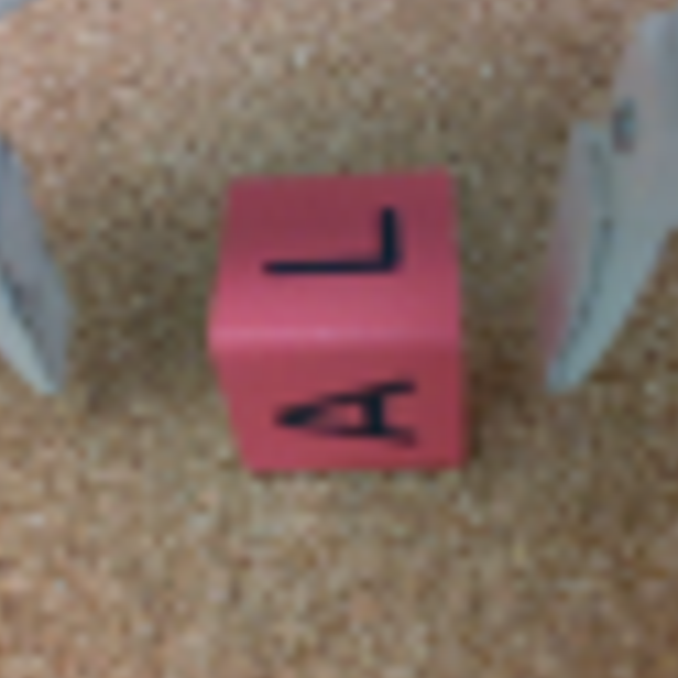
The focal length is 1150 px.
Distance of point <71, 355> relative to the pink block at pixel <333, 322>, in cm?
6.1 centimeters

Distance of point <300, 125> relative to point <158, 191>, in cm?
3.2 centimeters

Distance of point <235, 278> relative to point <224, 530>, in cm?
4.2 centimeters

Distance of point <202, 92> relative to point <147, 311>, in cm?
5.7 centimeters

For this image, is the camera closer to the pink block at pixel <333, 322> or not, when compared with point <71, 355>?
Yes

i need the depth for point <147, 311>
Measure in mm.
213 millimeters

